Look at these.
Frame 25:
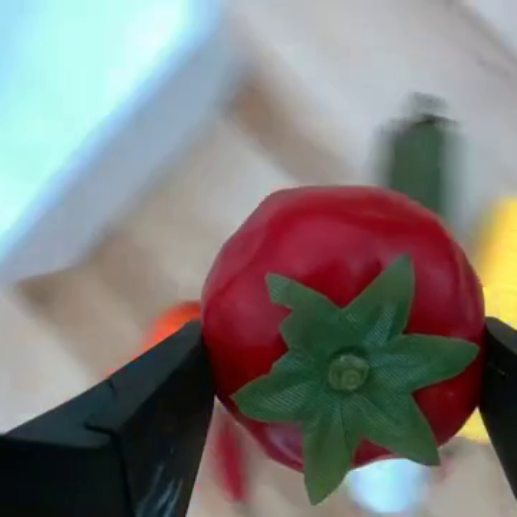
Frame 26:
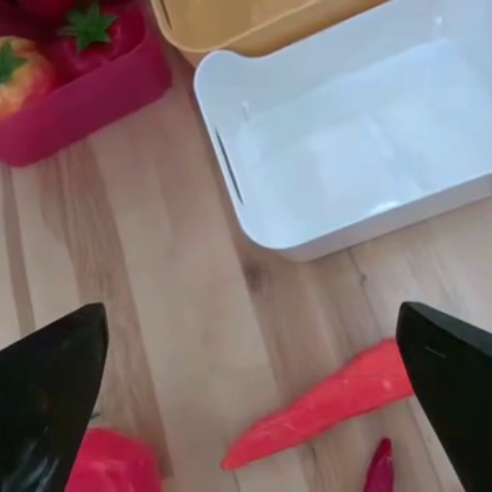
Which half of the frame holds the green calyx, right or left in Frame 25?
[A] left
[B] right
B
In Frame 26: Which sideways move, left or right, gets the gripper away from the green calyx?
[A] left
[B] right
B
